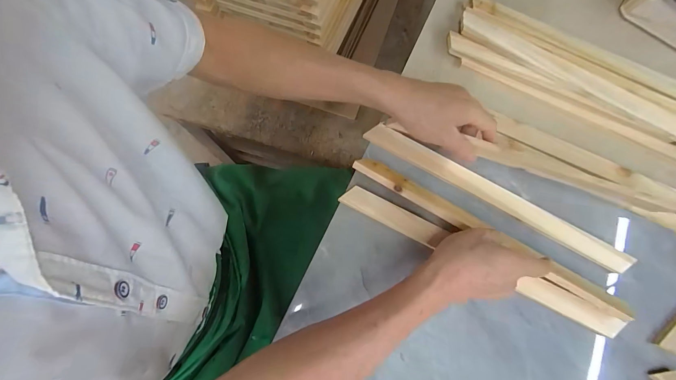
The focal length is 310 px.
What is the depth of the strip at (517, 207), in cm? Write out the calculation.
Edge pixels: (371, 128), (629, 268)
Real size: about 36.0 cm
Size in the image = sqrt((629 - 371)^2 + (268 - 128)^2) = 294 px
Distance = focal length * real size / size in the image = 310 * 36.0 / 294 = 38.0 cm
